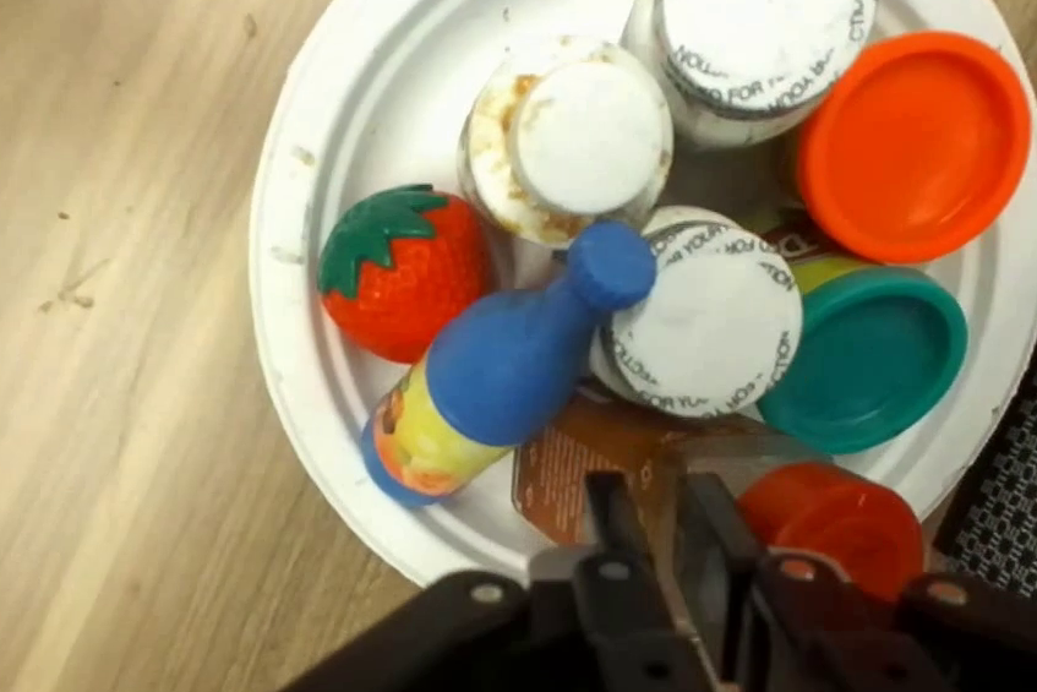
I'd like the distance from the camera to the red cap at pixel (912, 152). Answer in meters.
0.207
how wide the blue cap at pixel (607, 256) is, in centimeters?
1.5
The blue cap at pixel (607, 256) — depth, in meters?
0.158
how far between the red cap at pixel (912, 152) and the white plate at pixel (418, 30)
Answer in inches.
5.0
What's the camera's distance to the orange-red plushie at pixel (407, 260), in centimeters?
21.3
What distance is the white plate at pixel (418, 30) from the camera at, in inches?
9.2
